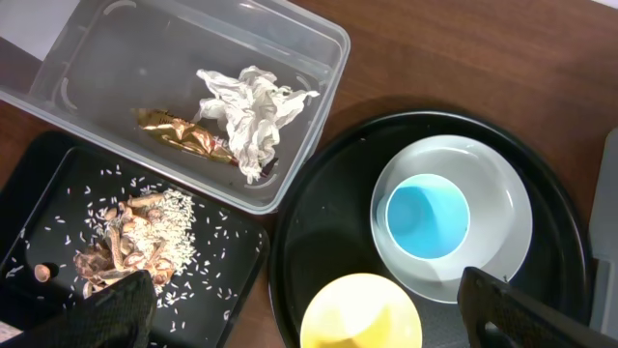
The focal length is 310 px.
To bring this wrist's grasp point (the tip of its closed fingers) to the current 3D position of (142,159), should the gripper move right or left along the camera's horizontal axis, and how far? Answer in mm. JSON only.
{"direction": "left", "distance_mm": 140}

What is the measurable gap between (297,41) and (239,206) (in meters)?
0.195

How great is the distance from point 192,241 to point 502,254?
356mm

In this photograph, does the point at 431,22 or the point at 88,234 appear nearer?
the point at 88,234

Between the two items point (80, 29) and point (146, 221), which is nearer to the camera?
point (146, 221)

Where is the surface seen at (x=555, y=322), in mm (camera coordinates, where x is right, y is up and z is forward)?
(49, -29, 62)

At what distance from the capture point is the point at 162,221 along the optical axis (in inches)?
13.73

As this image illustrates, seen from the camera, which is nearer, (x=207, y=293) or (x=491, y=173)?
(x=207, y=293)

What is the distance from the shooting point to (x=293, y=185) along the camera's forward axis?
352mm

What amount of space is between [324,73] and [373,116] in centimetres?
7.8

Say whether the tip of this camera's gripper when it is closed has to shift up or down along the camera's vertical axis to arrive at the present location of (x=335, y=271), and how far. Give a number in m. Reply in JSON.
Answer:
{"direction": "down", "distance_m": 0.076}

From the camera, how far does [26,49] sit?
0.323m

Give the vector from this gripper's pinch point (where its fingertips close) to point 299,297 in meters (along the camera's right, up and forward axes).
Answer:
(-0.011, -0.104, 0.257)

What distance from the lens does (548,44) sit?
16.17 inches

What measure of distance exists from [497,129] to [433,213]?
13.5 cm

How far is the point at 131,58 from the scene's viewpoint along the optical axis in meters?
0.374

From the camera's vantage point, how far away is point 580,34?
1.359ft

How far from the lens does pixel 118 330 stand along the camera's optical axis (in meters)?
0.078

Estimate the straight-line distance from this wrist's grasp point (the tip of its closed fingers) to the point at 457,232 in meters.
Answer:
0.238

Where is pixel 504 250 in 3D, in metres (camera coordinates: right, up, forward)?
(0.226, -0.088, 0.361)

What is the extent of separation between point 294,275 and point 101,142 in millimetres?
231

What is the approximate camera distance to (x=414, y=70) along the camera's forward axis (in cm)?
39.7

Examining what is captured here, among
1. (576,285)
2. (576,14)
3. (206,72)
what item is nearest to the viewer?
(206,72)

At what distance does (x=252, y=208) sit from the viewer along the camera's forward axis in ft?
0.857

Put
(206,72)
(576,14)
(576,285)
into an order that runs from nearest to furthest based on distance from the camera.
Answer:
(206,72)
(576,285)
(576,14)

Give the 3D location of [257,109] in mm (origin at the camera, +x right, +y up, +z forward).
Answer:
(-57, 71, 340)

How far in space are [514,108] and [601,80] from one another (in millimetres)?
127
